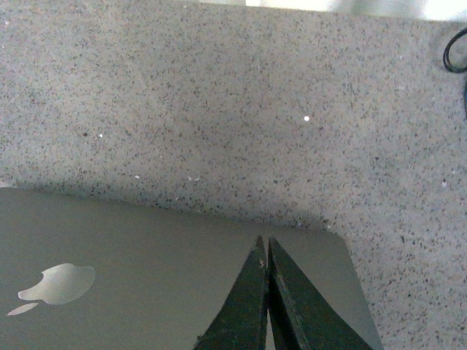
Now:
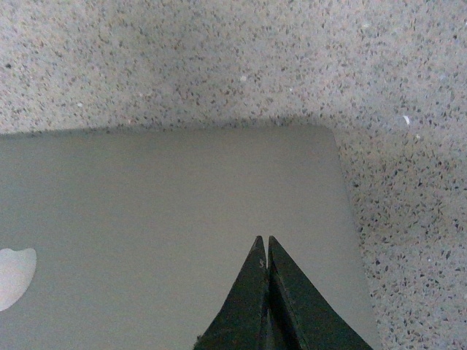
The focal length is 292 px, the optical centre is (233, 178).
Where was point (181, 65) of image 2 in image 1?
[227, 161]
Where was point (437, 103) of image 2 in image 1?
[427, 230]
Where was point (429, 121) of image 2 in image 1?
[420, 243]
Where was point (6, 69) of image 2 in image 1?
[82, 136]
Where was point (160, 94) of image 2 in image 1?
[206, 181]
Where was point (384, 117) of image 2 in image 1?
[385, 234]
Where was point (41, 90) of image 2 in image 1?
[108, 159]
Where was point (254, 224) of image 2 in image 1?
hidden
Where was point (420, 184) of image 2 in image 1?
[409, 295]
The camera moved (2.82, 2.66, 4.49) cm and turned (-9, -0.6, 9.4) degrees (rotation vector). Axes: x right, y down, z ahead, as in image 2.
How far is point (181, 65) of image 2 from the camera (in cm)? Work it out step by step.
In image 1: (227, 161)
Lens distortion: small
With the camera's turn undone = (227, 161) rotated by (9, 0.6, -9.4) degrees = (223, 115)
Disparity in y = 115 − 65 = 50 px
Pixels from centre = 115 − 178 = -63 px
Depth = (focal length × move down − pixels from centre × move ahead) ÷ disparity = (292 × 2.66 − (-63) × 4.49) ÷ 50 = (776.72 − (-282.87)) ÷ 50 = 1059.59 ÷ 50 = 21.2 cm
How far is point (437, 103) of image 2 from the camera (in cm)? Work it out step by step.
In image 1: (427, 230)
Lens distortion: small
With the camera's turn undone = (427, 230) rotated by (9, 0.6, -9.4) degrees = (432, 152)
Disparity in y = 152 − 103 = 49 px
Pixels from centre = 152 − 178 = -26 px
Depth = (focal length × move down − pixels from centre × move ahead) ÷ disparity = (292 × 2.66 − (-26) × 4.49) ÷ 49 = (776.72 − (-116.74)) ÷ 49 = 893.46 ÷ 49 = 18.2 cm
